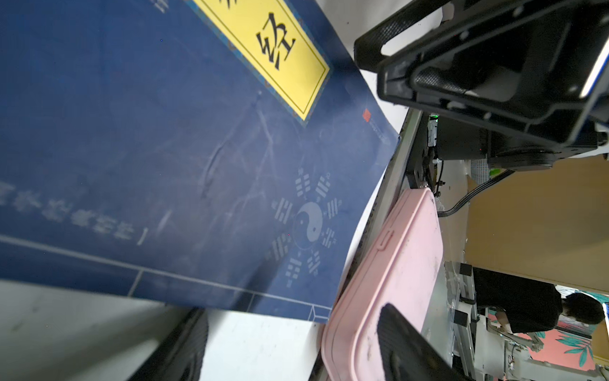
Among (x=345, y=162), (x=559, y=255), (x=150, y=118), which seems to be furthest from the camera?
(x=559, y=255)

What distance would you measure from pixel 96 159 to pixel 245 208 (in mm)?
50

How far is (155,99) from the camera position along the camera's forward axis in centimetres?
6.7

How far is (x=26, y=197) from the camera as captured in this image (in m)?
0.050

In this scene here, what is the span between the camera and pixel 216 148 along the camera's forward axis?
0.084 m

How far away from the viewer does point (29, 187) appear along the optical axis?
0.050 meters

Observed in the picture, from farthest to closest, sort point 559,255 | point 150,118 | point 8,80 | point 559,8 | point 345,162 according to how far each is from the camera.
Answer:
point 559,255 → point 345,162 → point 559,8 → point 150,118 → point 8,80

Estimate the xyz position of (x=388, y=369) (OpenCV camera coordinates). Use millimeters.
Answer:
(30, 59, 91)

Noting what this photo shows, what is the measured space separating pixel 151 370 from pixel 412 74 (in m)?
0.129

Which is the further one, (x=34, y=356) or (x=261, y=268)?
(x=261, y=268)

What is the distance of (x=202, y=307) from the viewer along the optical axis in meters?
0.086

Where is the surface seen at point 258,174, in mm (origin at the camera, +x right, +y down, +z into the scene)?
(-19, -6, 99)

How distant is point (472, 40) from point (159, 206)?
123 millimetres

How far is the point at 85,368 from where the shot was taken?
0.221 ft

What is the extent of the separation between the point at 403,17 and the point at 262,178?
0.114 meters

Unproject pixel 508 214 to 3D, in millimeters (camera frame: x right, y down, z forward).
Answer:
(687, 73, 859)

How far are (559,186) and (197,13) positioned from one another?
101.5cm

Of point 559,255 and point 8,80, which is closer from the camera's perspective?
point 8,80

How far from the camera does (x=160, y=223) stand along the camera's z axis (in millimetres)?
72

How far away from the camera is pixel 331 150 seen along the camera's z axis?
5.23 inches

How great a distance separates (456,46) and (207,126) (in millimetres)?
98

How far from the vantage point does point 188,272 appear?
0.080m

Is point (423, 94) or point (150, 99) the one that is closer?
point (150, 99)
